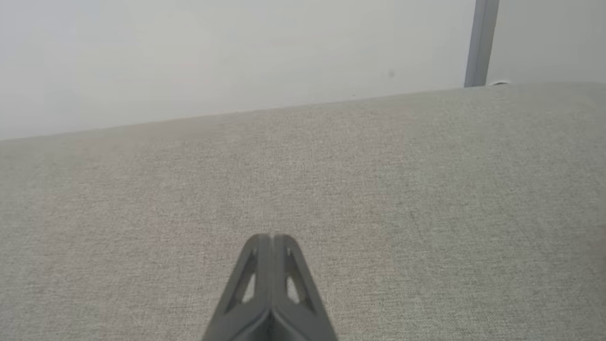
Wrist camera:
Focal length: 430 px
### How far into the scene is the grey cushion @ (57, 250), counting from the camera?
around 272 millimeters

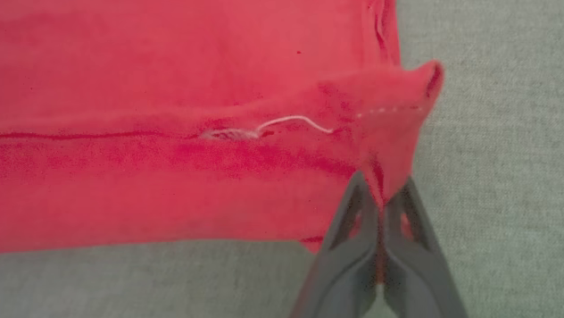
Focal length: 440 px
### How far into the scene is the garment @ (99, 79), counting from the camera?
around 202 millimeters

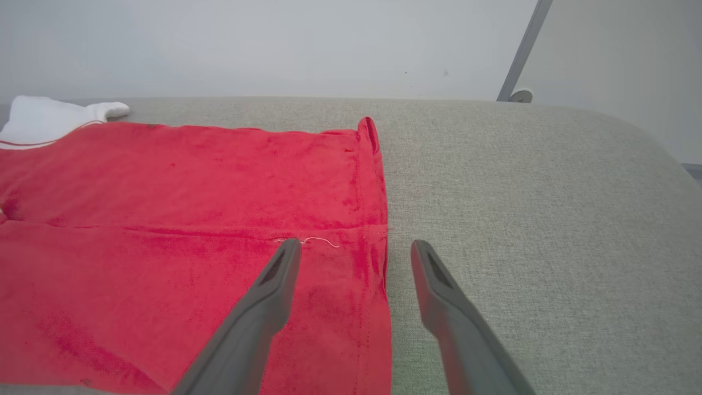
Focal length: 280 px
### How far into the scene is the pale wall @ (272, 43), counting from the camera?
around 456 millimeters

